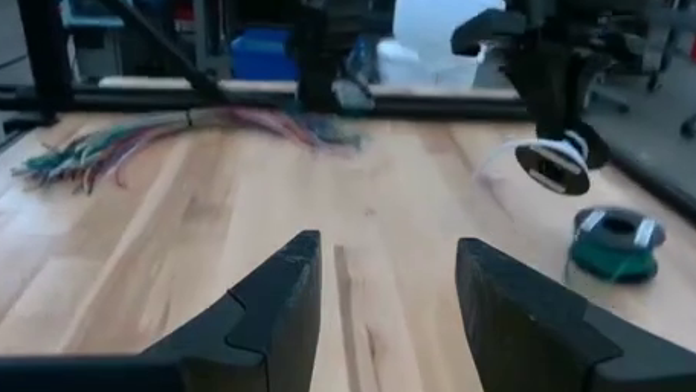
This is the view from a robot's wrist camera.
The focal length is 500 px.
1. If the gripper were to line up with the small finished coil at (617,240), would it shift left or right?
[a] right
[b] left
[a] right
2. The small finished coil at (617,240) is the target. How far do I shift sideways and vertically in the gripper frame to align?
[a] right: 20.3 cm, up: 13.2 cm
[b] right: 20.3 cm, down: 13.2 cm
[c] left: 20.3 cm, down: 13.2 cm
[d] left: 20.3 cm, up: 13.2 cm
[b] right: 20.3 cm, down: 13.2 cm
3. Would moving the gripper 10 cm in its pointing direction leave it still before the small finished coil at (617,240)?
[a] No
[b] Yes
[b] Yes
